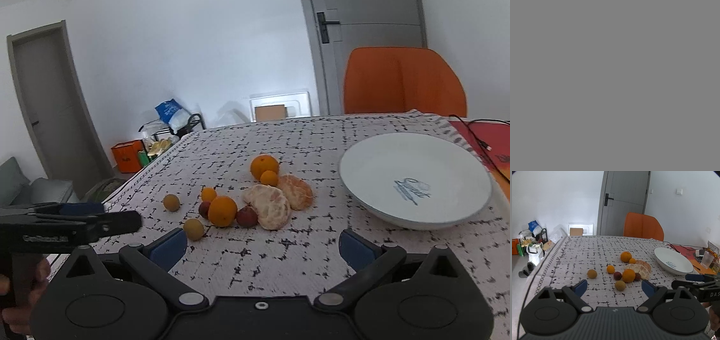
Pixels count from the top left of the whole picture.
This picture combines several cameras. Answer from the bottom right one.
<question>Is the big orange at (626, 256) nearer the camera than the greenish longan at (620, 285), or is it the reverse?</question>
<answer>the greenish longan</answer>
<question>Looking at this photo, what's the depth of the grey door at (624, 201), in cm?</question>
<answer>about 153.6 centimetres</answer>
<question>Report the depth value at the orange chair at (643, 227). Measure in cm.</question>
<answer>about 91.5 centimetres</answer>
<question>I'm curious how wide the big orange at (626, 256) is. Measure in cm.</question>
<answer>about 4.3 centimetres</answer>
